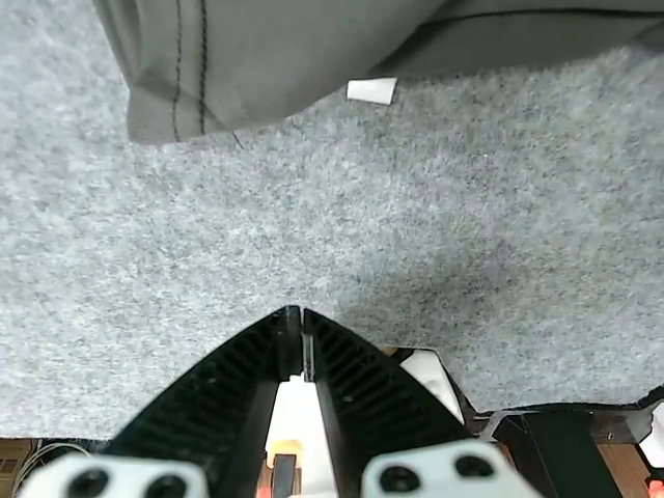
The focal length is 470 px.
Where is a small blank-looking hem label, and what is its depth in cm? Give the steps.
Position in the image: (370, 90)
Edges: (347, 91), (394, 91)
Apparent span = 394 - 347 = 47 px
Actual span: about 1.5 cm
Distance from the camera = focal length * actual span / apparent span = 470 * 1.5 / 47 = 15.0 cm
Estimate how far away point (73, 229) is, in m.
0.175
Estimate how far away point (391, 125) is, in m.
0.157
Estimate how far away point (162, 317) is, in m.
0.206
